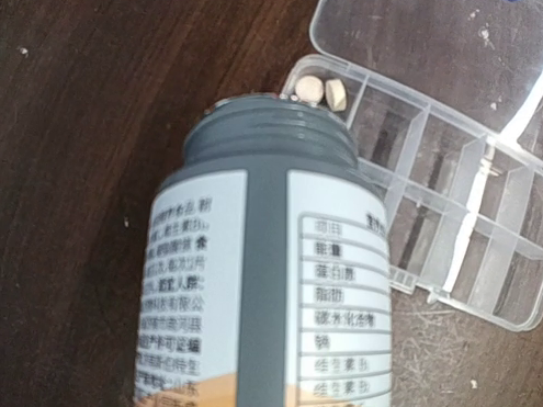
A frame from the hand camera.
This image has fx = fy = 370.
Between the point at (80, 255) and the point at (205, 211), what's closest to the camera? Return JSON.
=> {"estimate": "point at (205, 211)"}
Let me know the depth of the point at (416, 104). Give it in inches. Return JSON.
=> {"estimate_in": 5.6}
What's the distance from my viewpoint to the point at (217, 90) (inches)? Return JSON.
=> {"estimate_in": 5.8}
